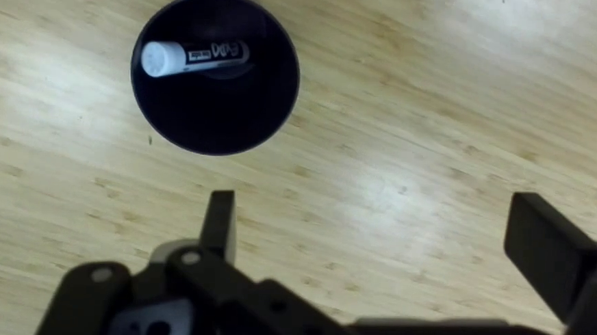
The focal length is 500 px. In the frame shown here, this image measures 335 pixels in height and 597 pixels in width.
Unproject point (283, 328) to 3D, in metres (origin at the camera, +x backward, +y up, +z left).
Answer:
(-0.086, -0.027, 0.003)

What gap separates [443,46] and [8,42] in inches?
12.69

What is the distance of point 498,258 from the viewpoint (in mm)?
482

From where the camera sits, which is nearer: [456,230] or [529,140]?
[529,140]

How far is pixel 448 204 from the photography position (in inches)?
17.76

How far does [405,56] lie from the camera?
0.388 metres

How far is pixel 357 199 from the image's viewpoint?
440 mm

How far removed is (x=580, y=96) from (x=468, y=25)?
0.119 meters

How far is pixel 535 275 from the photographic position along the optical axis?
0.479 ft

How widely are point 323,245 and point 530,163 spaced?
194mm

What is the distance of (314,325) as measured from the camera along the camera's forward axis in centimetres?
8.7

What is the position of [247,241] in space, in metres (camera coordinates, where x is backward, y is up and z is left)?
(-0.448, -0.066, 0.046)

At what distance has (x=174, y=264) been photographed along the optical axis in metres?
0.112

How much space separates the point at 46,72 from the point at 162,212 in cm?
14.4

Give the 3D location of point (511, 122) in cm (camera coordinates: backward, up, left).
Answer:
(-42.2, 3.7, -17.6)

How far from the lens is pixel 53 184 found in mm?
405

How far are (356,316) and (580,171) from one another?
243 millimetres

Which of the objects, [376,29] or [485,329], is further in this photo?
[376,29]

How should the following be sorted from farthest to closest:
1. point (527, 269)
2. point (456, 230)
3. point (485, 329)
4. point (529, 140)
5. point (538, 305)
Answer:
point (538, 305)
point (456, 230)
point (529, 140)
point (527, 269)
point (485, 329)

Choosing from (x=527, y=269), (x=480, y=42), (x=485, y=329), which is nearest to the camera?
(x=485, y=329)

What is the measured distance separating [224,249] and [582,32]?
1.246ft

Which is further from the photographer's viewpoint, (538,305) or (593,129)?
(538,305)

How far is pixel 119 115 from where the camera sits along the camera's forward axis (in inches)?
15.15
